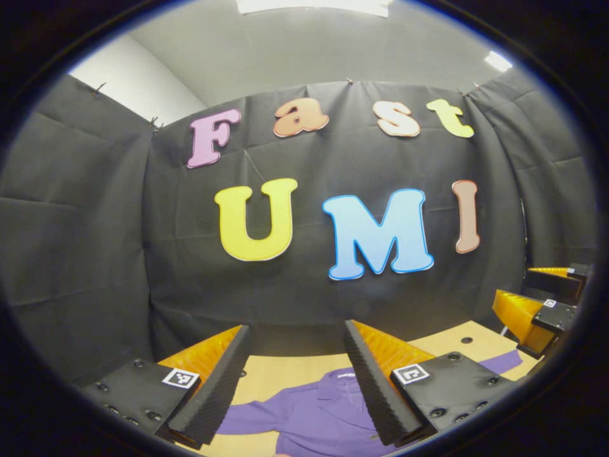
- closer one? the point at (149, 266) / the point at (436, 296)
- the point at (436, 296)
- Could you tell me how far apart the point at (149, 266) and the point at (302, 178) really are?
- 90.1 cm
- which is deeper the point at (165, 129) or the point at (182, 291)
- the point at (165, 129)
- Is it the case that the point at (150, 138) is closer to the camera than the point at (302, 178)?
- no
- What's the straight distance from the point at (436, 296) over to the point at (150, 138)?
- 180.7 cm
